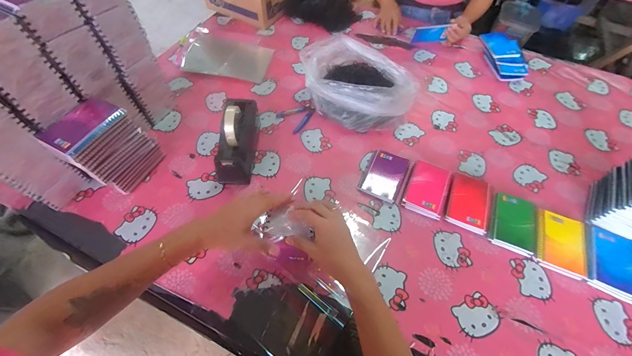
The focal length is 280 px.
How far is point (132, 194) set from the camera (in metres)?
0.665

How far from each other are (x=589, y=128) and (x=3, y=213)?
271.4 centimetres

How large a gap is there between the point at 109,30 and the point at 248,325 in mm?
662

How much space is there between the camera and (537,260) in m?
0.608

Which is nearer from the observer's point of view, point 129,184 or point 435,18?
point 129,184

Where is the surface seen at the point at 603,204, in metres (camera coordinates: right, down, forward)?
(0.650, 0.061, 0.633)

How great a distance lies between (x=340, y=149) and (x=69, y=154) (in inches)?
22.71

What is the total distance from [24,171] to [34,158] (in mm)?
32

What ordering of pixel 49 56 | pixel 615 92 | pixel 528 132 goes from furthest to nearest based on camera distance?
pixel 615 92 → pixel 528 132 → pixel 49 56

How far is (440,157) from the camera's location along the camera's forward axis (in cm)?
76.1

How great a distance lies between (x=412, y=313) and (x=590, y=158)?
2.267 feet

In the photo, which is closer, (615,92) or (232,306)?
(232,306)

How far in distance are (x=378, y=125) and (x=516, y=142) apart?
399mm

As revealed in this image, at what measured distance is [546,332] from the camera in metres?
0.539

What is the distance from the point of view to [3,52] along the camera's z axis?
17.65 inches

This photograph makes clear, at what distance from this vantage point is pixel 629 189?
0.583m

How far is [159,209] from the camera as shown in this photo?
2.134 feet

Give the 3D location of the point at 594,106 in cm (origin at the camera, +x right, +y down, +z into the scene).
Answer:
(89.1, -22.8, 89.6)

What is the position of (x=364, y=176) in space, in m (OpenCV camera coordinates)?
(0.123, -0.004, 0.710)

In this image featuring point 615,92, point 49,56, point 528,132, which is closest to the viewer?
point 49,56

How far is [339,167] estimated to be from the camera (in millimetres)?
727

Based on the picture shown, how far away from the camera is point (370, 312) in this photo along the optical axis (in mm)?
392
